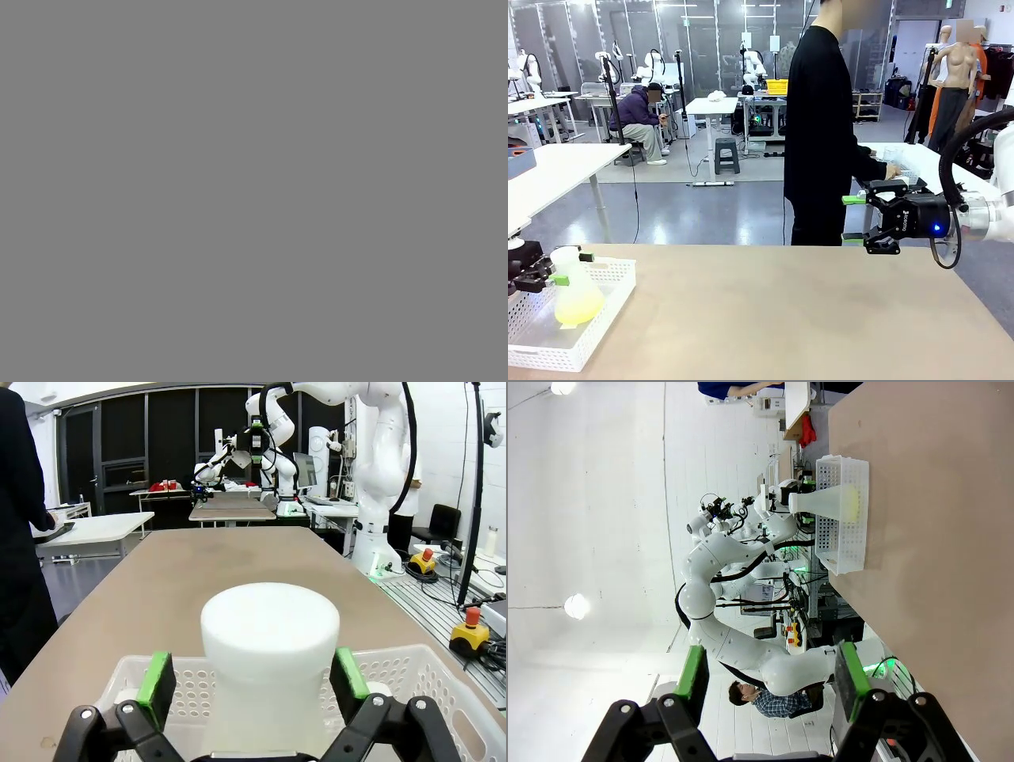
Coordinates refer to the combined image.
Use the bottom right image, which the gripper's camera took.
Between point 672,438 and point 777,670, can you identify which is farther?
point 672,438

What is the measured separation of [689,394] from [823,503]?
3.716 metres

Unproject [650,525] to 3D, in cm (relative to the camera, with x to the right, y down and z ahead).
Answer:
(-159.3, -74.0, 383.9)

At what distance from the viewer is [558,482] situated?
332.3 centimetres

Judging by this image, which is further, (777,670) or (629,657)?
(629,657)

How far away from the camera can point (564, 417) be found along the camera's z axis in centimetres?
303.5

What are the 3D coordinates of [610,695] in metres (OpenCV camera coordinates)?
(-1.836, 1.416, 2.930)

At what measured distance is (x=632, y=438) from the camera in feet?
11.163

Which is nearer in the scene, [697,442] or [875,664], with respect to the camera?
[875,664]

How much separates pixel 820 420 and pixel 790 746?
3.827 m

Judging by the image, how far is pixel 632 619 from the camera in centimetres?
419.3

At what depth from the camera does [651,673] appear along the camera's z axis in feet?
11.027

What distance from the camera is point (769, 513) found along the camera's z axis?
0.848m

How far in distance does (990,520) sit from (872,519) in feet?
1.154

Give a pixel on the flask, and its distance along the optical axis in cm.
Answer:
(827,501), 70.3 cm

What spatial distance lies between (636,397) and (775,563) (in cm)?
330.7

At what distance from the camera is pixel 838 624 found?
2.356 m

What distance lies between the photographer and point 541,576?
143.23 inches
